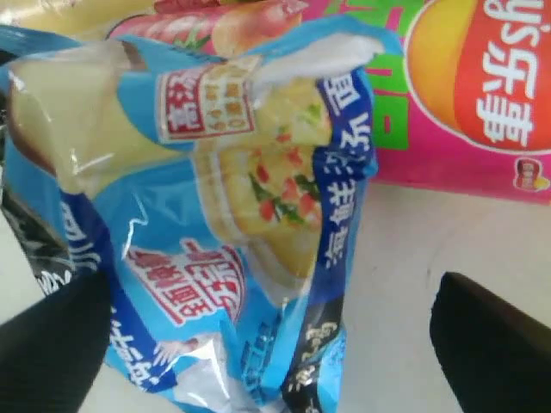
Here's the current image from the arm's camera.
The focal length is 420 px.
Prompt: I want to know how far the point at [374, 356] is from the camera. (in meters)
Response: Around 0.157 m.

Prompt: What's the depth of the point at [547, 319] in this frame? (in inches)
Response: Depth: 5.3 in.

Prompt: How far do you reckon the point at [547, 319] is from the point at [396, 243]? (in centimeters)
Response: They're about 5.3 cm apart.

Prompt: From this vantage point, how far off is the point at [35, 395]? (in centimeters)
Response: The depth is 7.4 cm.

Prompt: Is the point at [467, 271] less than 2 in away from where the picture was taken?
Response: nope

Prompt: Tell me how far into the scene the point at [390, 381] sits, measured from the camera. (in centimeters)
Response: That's 15.1 cm.

